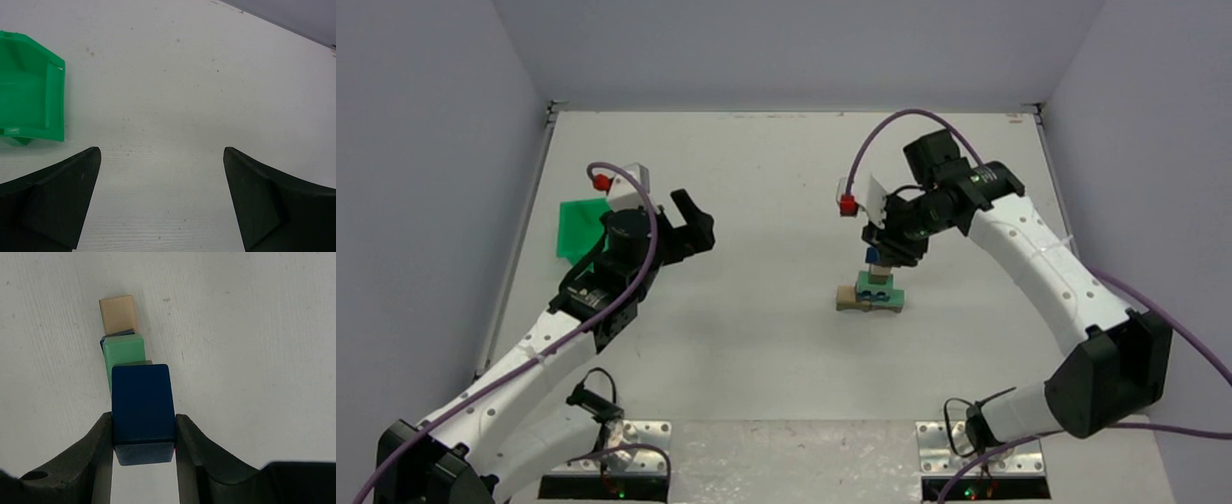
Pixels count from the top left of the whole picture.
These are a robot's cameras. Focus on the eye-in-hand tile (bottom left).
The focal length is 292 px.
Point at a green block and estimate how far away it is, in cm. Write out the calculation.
Position in the image: (124, 350)
Opposite edges: (105, 364), (145, 356)
Apparent span = √((145 − 105)² + (364 − 356)²) = 41 px
Physical span ≈ 2.9 cm
Depth = focal length × physical span / apparent span = 292 × 2.9 / 41 = 20.7 cm
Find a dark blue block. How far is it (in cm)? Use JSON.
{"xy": [141, 403], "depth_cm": 14.0}
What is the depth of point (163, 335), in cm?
30.8
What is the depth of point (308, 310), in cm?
31.0
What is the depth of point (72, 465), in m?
0.08
